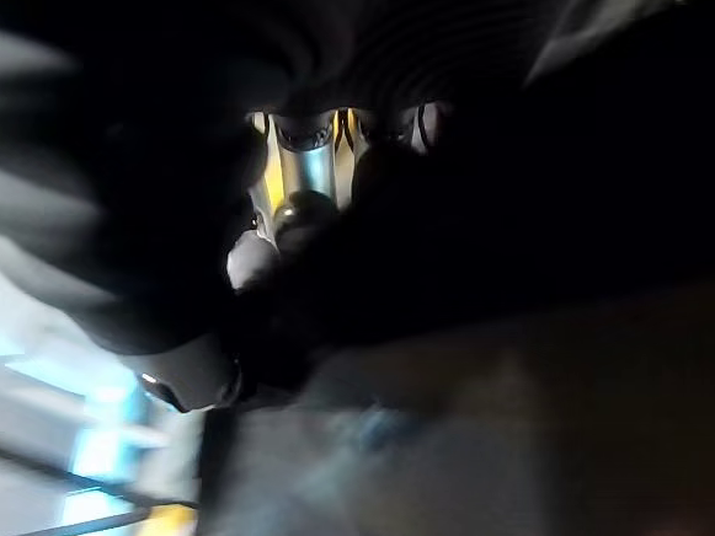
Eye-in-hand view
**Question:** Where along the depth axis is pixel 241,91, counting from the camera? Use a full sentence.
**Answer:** Pixel 241,91 has a depth from the camera of 64 millimeters.

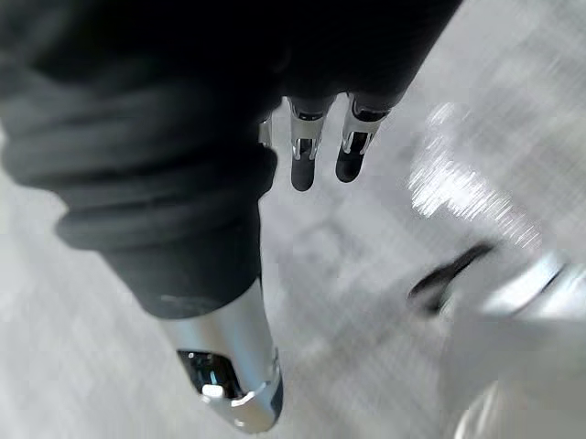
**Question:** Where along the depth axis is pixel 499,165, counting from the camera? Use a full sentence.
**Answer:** Pixel 499,165 has a depth from the camera of 485 millimeters.

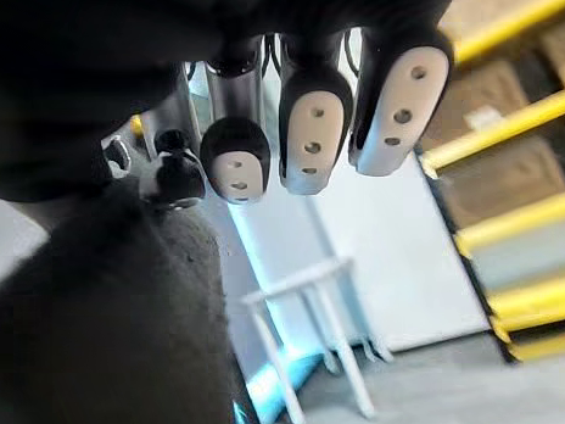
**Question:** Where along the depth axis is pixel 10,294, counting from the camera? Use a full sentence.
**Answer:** Pixel 10,294 has a depth from the camera of 61 millimeters.

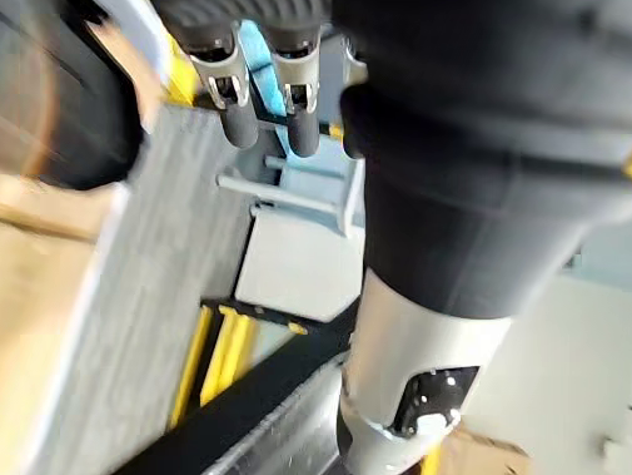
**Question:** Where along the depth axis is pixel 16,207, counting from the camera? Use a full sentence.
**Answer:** Pixel 16,207 has a depth from the camera of 321 millimeters.

